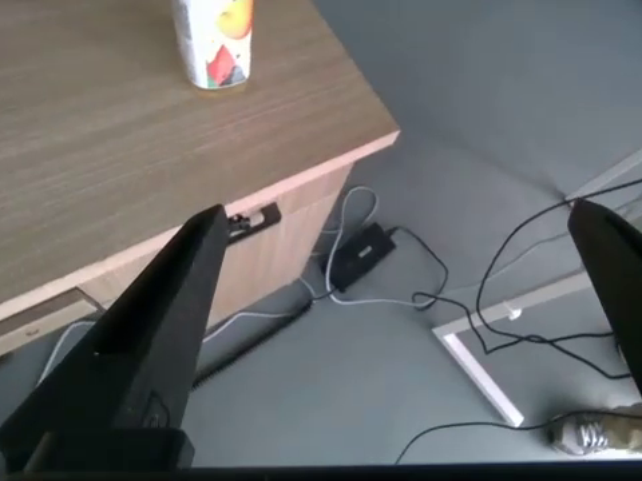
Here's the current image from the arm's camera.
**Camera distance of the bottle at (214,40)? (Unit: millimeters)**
384 millimeters.

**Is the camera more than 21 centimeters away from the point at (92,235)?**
Yes.

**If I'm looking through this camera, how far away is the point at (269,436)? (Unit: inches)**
41.1 inches.

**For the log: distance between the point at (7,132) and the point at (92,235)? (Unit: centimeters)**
12.5 centimeters.

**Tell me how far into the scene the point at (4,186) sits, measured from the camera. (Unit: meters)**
0.387 meters.

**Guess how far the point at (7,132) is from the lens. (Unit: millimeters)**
405 millimeters.

